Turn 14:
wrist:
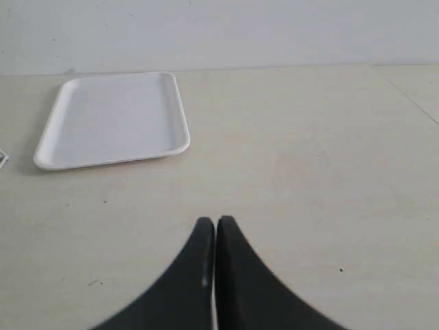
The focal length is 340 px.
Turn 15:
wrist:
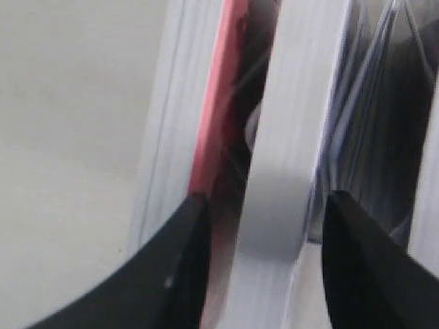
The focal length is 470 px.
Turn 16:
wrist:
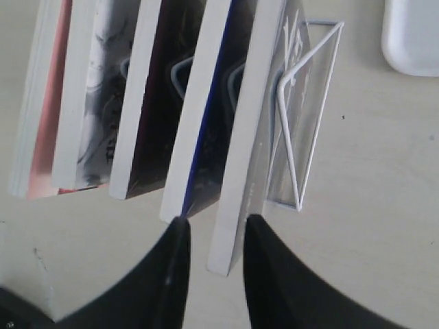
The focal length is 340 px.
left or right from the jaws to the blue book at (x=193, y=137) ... Left
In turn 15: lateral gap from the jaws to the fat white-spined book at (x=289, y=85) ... 0.6 centimeters to the right
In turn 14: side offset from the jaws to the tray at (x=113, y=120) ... 15.3 centimeters to the left
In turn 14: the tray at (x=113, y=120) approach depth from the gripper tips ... 39.7 centimeters
